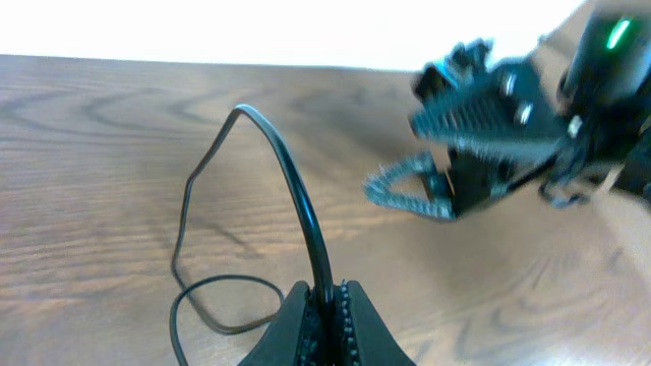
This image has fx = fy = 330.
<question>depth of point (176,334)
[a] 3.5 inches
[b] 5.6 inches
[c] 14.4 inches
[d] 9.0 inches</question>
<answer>c</answer>
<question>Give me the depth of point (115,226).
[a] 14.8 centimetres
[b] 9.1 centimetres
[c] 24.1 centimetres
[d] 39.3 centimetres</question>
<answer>d</answer>
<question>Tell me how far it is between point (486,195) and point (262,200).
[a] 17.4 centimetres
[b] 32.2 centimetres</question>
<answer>b</answer>
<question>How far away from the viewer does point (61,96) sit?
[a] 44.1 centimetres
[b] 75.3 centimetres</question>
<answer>a</answer>
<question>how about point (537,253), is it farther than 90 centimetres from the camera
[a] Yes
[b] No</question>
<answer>b</answer>
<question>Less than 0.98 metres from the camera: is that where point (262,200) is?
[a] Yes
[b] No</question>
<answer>a</answer>
